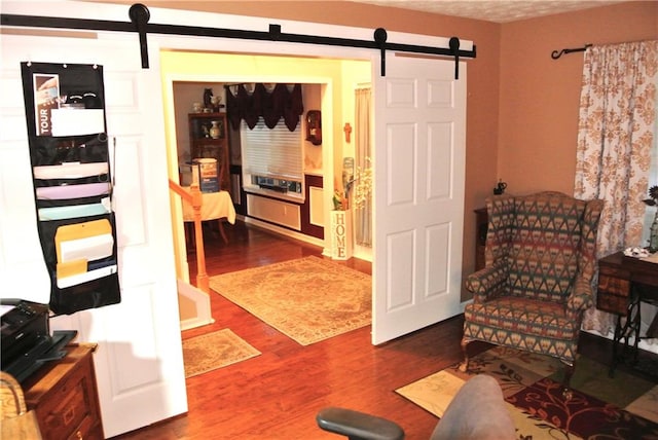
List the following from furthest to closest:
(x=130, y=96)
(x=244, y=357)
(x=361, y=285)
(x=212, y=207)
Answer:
(x=212, y=207)
(x=361, y=285)
(x=244, y=357)
(x=130, y=96)

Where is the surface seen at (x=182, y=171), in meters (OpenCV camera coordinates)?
(-2.24, -0.75, 7.88)

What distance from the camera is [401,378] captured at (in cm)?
339

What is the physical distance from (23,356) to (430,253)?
2.86 m

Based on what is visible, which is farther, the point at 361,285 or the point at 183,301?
the point at 361,285

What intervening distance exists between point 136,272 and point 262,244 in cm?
442

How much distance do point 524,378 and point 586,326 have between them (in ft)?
3.26

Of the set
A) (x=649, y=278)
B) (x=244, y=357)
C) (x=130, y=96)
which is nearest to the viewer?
(x=130, y=96)

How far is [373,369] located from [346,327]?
733 millimetres

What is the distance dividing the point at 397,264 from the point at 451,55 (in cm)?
163

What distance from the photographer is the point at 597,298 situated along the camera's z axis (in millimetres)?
3455

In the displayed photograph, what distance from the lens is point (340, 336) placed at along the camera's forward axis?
4055mm

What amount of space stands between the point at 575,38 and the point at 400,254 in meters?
2.07

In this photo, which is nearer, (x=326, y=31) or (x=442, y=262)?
(x=326, y=31)

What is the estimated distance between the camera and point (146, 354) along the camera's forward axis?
2.83 m

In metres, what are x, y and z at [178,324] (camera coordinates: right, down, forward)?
(-0.85, 0.59, 2.90)

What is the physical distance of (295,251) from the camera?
6691 mm

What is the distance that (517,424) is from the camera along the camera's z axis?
9.41 ft

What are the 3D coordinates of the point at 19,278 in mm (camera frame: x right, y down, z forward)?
(-1451, 272, 2410)

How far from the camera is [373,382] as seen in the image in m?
3.35

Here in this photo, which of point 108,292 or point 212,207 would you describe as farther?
point 212,207

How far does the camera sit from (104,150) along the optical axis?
98.9 inches

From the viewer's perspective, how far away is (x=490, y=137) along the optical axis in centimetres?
441
